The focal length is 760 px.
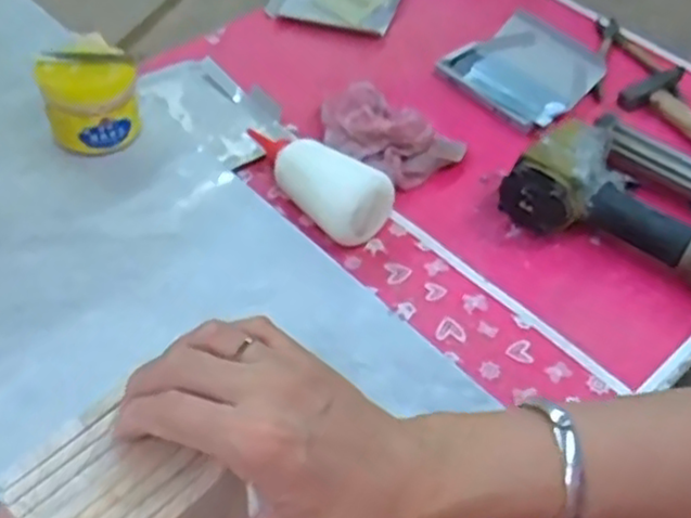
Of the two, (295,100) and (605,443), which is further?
(295,100)

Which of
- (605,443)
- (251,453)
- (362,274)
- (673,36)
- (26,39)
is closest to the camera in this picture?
(251,453)

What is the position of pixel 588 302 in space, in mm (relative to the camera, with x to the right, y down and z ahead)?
(195, 35, 621)

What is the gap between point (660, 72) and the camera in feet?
2.710

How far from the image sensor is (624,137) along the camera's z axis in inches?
27.68

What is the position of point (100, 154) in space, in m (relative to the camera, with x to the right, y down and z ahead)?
(-0.208, -0.089, 0.638)

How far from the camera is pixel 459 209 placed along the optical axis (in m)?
0.674

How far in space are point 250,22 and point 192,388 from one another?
0.594 metres

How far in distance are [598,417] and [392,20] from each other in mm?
613

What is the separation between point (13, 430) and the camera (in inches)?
18.86

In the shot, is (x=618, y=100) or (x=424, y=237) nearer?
(x=424, y=237)

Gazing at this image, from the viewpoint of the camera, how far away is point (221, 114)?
0.721m

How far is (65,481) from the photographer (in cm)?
34.9

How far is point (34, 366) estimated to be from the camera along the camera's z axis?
509 mm

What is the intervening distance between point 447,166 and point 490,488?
1.324 ft

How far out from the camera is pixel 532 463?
34.2cm

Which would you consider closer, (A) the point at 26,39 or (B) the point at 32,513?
(B) the point at 32,513

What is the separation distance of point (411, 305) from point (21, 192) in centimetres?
32.7

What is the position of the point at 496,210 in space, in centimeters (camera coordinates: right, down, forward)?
(13.2, -4.2, 67.6)

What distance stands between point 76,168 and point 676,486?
1.667ft

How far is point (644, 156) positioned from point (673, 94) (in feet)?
0.392

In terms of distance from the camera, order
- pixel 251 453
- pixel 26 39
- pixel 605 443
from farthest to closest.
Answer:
pixel 26 39 > pixel 605 443 > pixel 251 453

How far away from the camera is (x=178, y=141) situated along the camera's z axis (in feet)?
2.234
